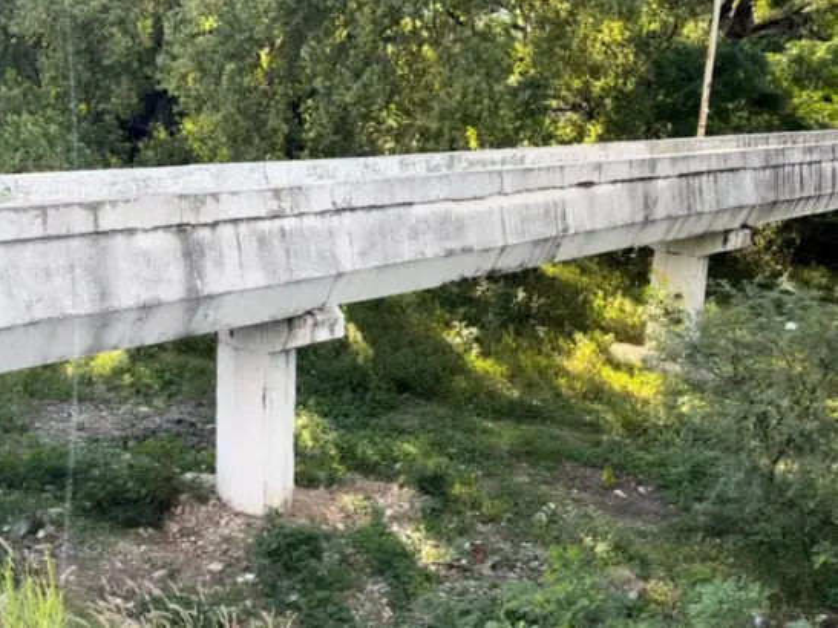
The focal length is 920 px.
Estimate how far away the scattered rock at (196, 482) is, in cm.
924.6
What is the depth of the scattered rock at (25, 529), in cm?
817.2
